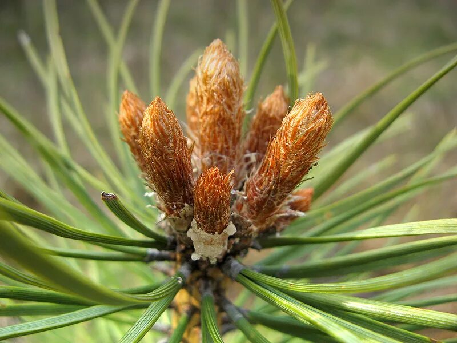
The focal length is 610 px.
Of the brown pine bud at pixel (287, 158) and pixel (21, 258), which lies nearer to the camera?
pixel (21, 258)
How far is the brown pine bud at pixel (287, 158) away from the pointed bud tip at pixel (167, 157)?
about 1.8 centimetres
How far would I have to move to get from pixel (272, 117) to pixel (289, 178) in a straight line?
about 1.9 centimetres
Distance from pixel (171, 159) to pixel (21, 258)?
about 3.2 centimetres
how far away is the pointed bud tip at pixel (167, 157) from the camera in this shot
about 8.8 centimetres
